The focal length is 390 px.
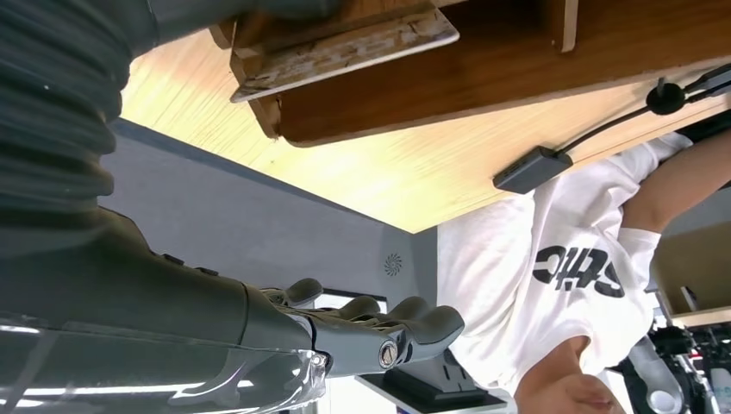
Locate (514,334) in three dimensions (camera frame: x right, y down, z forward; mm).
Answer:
(238, 206, 615)

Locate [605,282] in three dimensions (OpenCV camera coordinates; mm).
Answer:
(390, 125, 622)

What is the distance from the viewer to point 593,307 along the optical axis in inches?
24.19

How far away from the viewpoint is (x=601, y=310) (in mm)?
617

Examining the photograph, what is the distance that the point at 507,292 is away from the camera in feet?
2.042

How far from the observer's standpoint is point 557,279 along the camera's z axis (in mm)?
617

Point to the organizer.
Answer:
(482,78)

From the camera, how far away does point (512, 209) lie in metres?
0.618

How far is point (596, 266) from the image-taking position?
0.622 meters

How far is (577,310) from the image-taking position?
1.998 feet

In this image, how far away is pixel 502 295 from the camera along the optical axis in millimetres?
623
